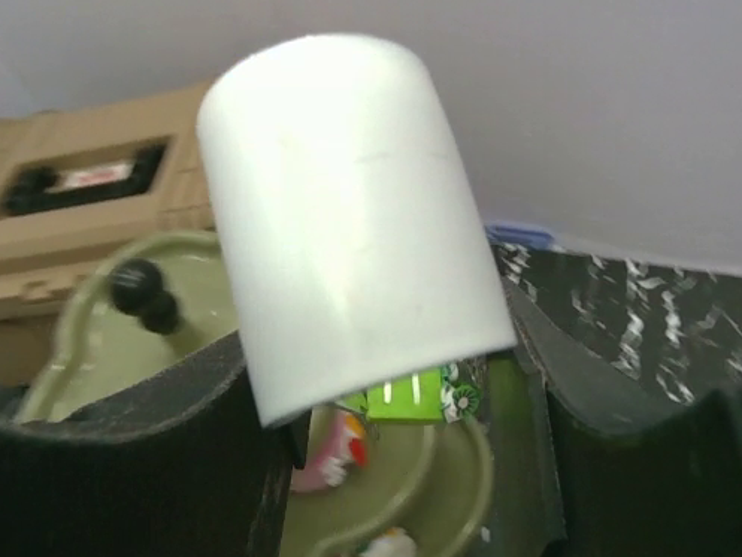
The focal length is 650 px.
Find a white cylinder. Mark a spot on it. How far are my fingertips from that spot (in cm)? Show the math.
Where the fingertips would meet: at (402, 292), depth ≈ 14.9 cm
White cylinder: at (354, 245), depth ≈ 9.7 cm
Forward = object depth - fingertip depth = 9.7 - 14.9 = -5.2 cm
Right of the fingertips ≈ -0.5 cm
Down from the fingertips ≈ -1.3 cm
Distance = √(forward² + right² + down²) = √((-5.2)² + (-0.5)² + (-1.3)²) = 5.4 cm
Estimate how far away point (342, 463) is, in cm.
40.9
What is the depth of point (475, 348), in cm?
9.8
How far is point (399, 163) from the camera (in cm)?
10.5
